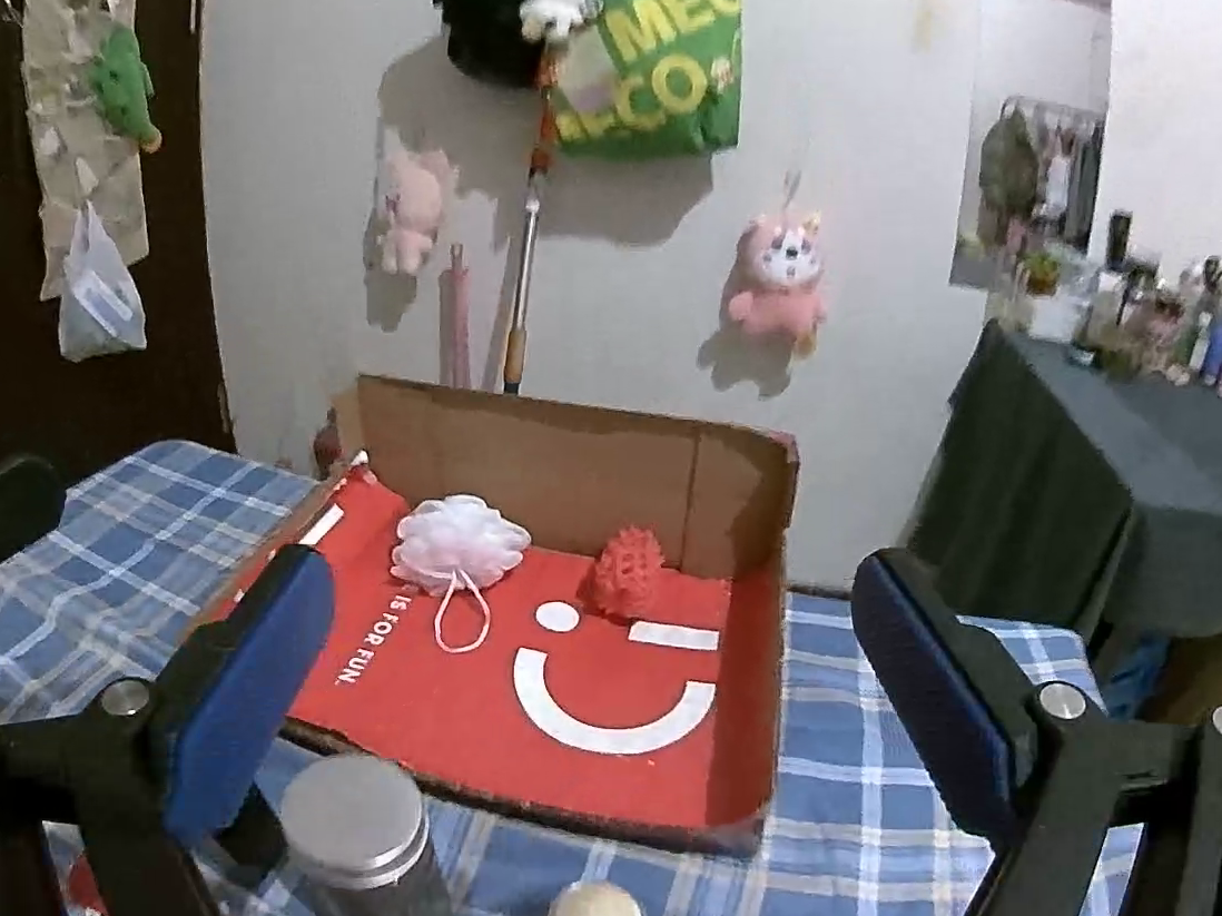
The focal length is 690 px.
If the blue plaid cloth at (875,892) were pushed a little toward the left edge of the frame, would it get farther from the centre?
no
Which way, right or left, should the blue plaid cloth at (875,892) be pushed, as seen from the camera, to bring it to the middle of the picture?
left
